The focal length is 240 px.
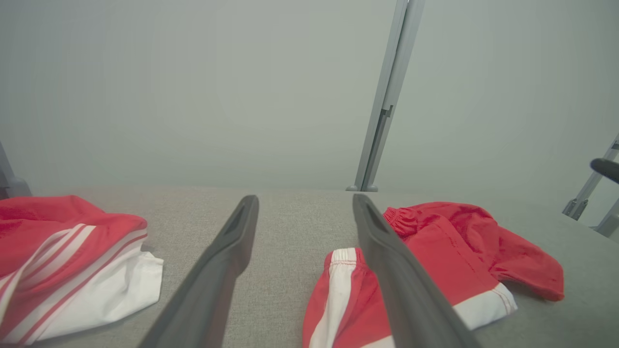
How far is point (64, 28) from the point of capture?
0.44m

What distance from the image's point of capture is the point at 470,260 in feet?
0.83

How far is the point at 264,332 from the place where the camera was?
0.19 metres

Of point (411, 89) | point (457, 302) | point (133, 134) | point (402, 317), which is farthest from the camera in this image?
point (411, 89)

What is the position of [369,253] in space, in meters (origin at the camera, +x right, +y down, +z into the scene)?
(0.021, 0.024, 0.082)

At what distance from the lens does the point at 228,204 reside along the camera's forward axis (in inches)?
14.09

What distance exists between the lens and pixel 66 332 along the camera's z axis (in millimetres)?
160

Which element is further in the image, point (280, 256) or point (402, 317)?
point (280, 256)

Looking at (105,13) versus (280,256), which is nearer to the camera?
(280,256)

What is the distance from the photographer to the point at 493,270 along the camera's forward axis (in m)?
0.26

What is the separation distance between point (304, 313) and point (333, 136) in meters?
0.54

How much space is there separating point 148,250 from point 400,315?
10.88 inches

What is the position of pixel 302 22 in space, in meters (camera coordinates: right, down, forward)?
(-0.016, -0.374, 0.538)

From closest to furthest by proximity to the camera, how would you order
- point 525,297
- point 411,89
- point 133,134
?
point 525,297 → point 133,134 → point 411,89

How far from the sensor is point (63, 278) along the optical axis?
172 millimetres

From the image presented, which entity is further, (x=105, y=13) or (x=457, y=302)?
(x=105, y=13)

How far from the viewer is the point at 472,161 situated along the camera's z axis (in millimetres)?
793

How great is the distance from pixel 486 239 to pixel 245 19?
606 mm

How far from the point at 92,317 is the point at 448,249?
33.4cm

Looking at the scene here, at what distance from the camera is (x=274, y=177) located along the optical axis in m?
0.69

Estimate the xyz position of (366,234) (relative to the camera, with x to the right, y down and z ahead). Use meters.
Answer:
(0.020, 0.017, 0.083)

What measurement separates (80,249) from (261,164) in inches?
19.64

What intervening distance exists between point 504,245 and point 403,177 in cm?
51.4
